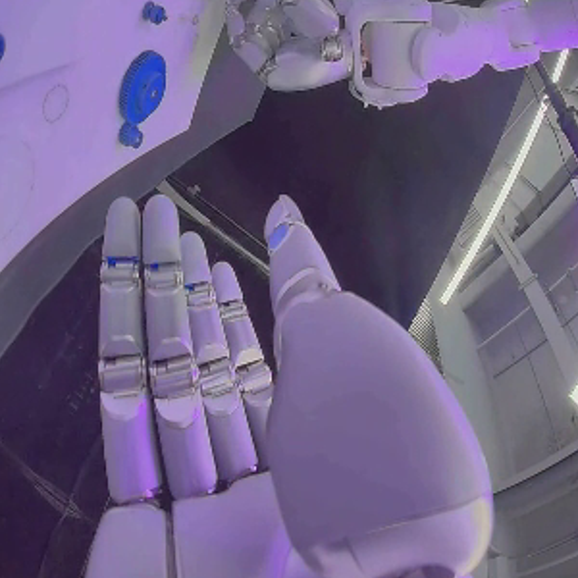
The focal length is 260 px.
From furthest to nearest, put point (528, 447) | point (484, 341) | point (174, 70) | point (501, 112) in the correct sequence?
point (484, 341)
point (528, 447)
point (501, 112)
point (174, 70)

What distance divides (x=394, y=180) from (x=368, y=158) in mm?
133

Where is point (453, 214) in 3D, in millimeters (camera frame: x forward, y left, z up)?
(1075, -778, 297)

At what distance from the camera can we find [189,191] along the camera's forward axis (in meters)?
0.963

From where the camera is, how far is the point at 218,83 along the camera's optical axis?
0.401 meters

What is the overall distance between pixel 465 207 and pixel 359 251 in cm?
57.7

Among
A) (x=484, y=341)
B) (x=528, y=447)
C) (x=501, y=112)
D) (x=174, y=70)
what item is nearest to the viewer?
(x=174, y=70)

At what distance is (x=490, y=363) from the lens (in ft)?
7.255

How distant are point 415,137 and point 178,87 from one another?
994mm

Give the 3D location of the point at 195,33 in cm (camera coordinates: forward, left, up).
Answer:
(24.9, 11.4, 24.5)

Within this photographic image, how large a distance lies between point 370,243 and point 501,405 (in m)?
2.128

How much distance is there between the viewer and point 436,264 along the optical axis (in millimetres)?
1136

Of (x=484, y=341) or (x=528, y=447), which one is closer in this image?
(x=528, y=447)

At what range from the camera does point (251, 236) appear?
103.4 centimetres

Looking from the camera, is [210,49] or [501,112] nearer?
[210,49]

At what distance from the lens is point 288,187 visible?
3.223 ft

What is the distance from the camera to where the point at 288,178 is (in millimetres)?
970

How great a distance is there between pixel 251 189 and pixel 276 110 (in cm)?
26.0

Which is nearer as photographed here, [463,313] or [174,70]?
[174,70]

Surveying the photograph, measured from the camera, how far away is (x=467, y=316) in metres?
2.626

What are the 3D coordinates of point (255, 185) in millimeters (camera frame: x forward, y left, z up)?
(989, 133, 322)

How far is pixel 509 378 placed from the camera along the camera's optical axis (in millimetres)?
1932

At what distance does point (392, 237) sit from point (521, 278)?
1.962 meters
